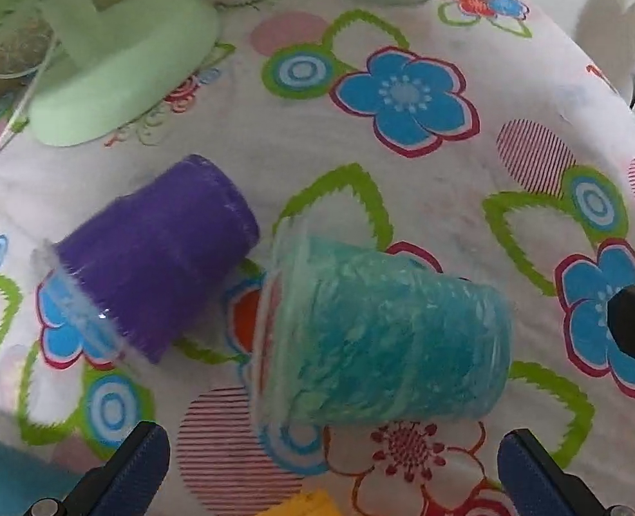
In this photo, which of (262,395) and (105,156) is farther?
(105,156)

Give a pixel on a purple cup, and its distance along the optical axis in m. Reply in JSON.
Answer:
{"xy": [154, 256], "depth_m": 0.135}

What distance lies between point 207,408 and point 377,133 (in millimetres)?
167

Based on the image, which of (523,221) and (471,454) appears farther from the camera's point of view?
(523,221)

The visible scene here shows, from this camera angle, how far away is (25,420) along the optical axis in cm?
16.8

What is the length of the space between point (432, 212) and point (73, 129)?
247mm

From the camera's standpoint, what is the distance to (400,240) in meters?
0.187

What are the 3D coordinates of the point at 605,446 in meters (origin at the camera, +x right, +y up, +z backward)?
(0.141, -0.086, -0.138)

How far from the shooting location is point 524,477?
0.083 meters

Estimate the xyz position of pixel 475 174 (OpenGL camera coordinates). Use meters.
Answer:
(0.084, 0.046, -0.198)

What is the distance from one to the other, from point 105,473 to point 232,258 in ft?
0.325

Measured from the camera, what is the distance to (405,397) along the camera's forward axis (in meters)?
0.113

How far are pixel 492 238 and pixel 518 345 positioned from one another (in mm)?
54

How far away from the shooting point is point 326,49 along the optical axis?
0.245 meters

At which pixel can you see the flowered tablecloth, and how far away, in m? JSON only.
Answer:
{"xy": [456, 198], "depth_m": 0.193}

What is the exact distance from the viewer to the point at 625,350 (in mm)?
80

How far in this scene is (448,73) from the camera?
0.752 ft

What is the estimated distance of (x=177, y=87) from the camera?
9.70 inches

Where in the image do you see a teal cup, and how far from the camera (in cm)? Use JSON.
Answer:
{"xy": [386, 340], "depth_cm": 11.0}
